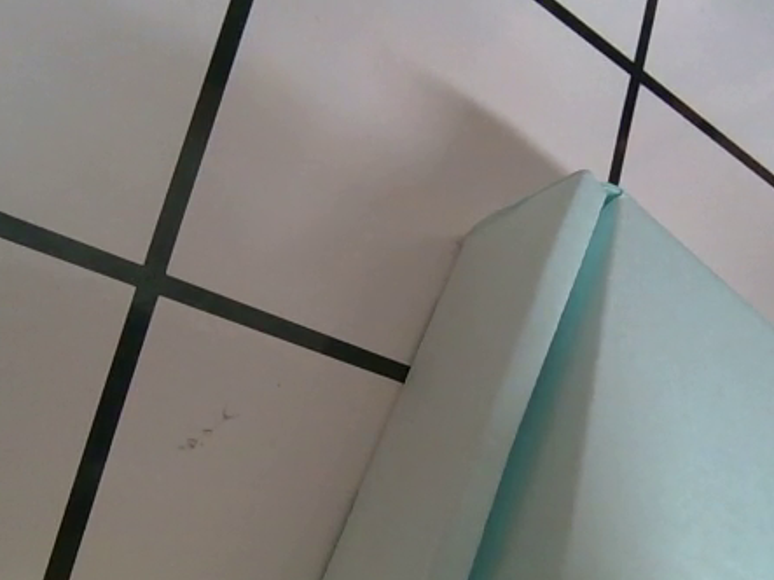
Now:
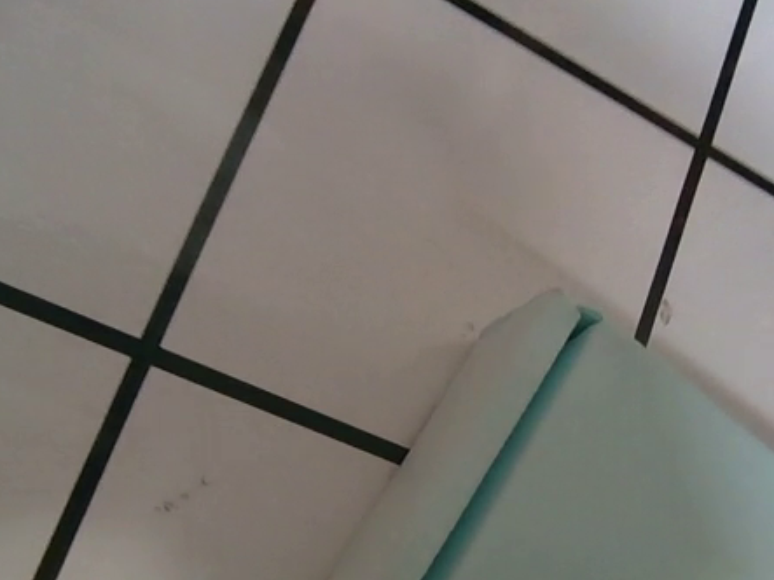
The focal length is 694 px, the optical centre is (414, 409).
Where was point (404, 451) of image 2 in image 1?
[406, 369]
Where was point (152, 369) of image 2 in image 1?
[160, 299]
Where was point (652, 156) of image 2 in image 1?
[597, 79]
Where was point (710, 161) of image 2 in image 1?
[642, 86]
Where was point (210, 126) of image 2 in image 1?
[192, 26]
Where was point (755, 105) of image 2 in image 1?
[674, 34]
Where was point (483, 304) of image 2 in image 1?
[466, 223]
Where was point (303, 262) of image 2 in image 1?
[300, 181]
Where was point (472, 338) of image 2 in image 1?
[460, 256]
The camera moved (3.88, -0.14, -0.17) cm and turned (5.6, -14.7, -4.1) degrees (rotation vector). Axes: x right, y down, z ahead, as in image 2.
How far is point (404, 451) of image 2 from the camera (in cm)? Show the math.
In image 1: (406, 369)
Lens distortion: small
With the camera's turn undone = (406, 369) rotated by (-5.6, 14.7, 4.1) degrees = (588, 443)
Disparity in x = 588 - 404 = 184 px
Pixels from centre = 588 - 414 = 174 px
Depth = (focal length · move right - pixels from centre · move ahead) / disparity = (694 · 3.88 - 174 · (-0.17)) / 184 = (2692.72 - (-29.58)) / 184 = 2722.3 / 184 = 14.8 cm
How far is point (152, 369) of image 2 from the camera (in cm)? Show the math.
In image 1: (160, 299)
Lens distortion: small
With the camera's turn undone = (160, 299) rotated by (-5.6, 14.7, 4.1) degrees = (355, 362)
Disparity in x = 355 - 152 = 203 px
Pixels from centre = 355 - 414 = -59 px
Depth = (focal length · move right - pixels from centre · move ahead) / disparity = (694 · 3.88 - (-59) · (-0.17)) / 203 = (2692.72 - 10.03) / 203 = 2682.69 / 203 = 13.2 cm
